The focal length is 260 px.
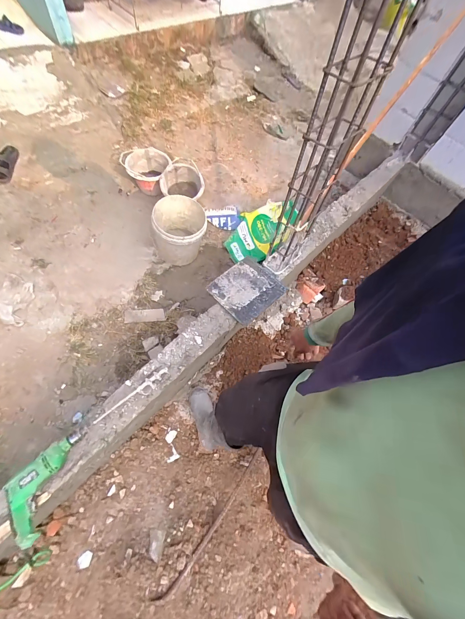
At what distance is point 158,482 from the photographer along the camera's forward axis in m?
1.031

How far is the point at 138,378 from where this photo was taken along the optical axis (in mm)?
965

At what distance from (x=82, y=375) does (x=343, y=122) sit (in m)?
1.489

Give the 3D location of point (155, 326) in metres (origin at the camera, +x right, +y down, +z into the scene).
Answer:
(-0.435, 0.098, 1.461)

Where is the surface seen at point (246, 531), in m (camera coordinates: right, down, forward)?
(0.055, 0.861, 1.005)

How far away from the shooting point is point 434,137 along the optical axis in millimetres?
1834

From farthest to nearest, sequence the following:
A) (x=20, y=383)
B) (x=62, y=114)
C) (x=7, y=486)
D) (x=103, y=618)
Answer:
(x=62, y=114), (x=20, y=383), (x=103, y=618), (x=7, y=486)

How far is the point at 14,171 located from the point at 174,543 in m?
2.045

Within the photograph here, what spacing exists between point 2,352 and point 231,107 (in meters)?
2.249

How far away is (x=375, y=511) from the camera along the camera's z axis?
0.216 metres

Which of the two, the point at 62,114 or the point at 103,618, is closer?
the point at 103,618

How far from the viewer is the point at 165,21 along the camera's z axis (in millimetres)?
1713

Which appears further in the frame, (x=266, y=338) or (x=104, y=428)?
(x=266, y=338)

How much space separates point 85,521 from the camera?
3.106ft

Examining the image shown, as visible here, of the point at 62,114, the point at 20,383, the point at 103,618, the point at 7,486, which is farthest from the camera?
the point at 62,114

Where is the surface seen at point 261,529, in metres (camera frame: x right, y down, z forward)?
(0.114, 0.874, 1.029)

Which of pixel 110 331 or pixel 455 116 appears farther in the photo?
pixel 455 116

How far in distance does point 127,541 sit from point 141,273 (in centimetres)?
124.4

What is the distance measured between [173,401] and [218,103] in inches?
82.26

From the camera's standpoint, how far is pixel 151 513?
38.46 inches

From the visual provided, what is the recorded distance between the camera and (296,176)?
897mm

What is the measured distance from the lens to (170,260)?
5.285ft

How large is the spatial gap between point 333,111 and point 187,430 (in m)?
1.340
